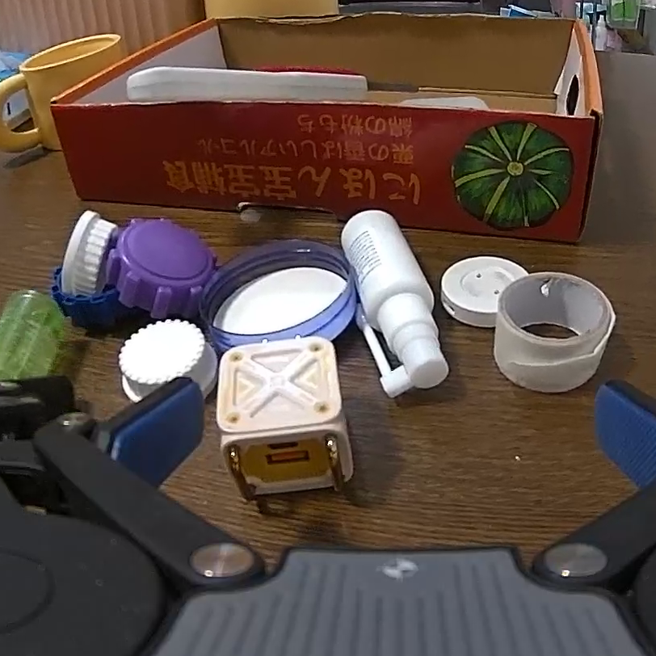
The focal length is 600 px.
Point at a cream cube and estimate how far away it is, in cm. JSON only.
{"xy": [288, 414], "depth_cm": 17.3}
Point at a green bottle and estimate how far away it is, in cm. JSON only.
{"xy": [17, 334], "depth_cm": 20.7}
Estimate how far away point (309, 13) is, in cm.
55.7
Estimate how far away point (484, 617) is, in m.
0.05
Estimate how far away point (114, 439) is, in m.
0.09
